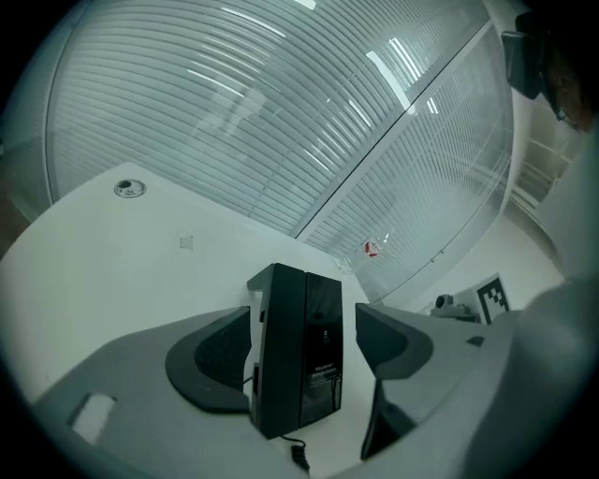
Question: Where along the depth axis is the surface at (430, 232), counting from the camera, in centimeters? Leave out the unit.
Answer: 66.6

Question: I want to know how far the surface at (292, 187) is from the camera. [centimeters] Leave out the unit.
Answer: 38.4

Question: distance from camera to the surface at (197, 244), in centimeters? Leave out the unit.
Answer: 21.5

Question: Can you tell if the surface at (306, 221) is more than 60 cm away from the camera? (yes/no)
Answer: no

